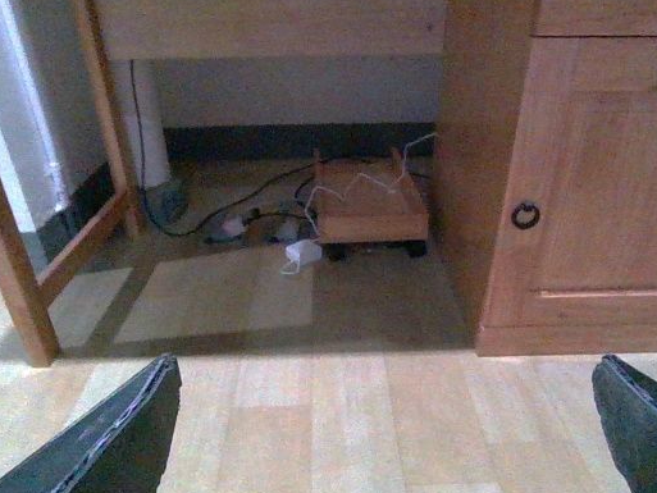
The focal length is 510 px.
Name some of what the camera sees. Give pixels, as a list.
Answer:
- ring handle (527, 215)

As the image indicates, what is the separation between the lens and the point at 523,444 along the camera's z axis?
0.73 meters

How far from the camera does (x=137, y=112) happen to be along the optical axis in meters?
1.22

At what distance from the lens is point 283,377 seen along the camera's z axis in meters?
0.87

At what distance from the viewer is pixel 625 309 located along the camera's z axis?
852 millimetres

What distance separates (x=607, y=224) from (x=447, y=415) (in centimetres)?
38.9

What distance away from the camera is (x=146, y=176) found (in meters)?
1.30

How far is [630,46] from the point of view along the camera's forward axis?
65.4 centimetres

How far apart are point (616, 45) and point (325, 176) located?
0.86 meters

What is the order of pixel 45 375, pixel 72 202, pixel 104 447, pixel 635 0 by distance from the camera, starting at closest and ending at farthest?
pixel 104 447 < pixel 635 0 < pixel 45 375 < pixel 72 202

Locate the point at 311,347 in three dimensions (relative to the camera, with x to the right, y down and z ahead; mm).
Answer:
(-30, 187, 939)

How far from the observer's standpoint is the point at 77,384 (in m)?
0.86

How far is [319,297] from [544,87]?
0.59m

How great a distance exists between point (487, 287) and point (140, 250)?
819mm

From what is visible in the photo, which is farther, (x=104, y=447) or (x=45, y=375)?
(x=45, y=375)

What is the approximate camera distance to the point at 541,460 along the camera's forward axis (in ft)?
2.33

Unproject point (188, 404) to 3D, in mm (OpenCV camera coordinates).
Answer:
(-226, 255, 822)

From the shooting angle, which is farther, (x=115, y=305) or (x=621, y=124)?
(x=115, y=305)
